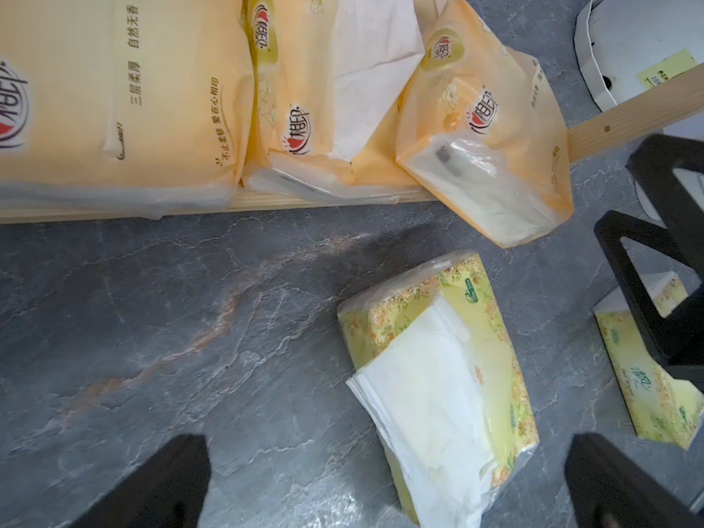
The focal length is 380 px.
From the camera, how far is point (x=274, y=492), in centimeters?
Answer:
21
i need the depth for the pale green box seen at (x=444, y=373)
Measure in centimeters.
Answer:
21
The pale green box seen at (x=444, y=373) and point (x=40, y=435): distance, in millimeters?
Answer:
184
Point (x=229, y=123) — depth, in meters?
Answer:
0.17
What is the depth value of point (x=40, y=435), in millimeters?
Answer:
176
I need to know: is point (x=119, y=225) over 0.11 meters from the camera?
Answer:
Yes.
